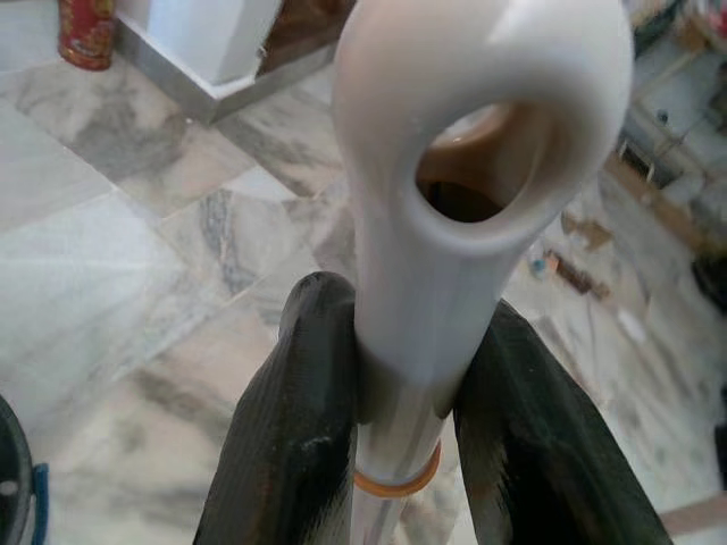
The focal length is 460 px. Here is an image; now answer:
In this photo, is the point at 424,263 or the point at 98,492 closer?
the point at 424,263

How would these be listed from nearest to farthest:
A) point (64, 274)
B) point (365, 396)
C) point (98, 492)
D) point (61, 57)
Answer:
1. point (365, 396)
2. point (98, 492)
3. point (64, 274)
4. point (61, 57)

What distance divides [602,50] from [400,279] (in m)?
0.040

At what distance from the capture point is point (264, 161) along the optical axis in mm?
1137

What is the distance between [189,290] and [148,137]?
36.8 cm

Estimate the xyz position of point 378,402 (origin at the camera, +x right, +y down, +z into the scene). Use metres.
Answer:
(0.002, 0.023, 0.080)

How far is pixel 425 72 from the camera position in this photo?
59 millimetres

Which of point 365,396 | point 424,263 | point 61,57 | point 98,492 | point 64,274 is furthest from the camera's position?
point 61,57

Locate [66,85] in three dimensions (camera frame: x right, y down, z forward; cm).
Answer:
(-61.8, -38.0, 94.4)

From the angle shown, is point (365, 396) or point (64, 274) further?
point (64, 274)

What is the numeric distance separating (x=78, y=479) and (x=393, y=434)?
74.1 centimetres

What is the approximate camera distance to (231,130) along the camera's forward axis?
1.135 metres

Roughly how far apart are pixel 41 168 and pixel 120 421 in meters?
0.488

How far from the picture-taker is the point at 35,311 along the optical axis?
0.730 meters

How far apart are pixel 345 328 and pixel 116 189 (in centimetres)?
96.6

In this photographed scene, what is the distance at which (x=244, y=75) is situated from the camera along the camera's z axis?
110.4cm

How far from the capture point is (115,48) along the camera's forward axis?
1060mm

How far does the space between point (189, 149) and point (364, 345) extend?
1076 millimetres

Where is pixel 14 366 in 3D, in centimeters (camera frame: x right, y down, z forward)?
(-52.0, 14.2, 67.7)

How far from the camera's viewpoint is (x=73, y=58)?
38.17 inches

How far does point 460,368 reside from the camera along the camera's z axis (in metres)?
0.073

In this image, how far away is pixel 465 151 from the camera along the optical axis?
0.065 meters
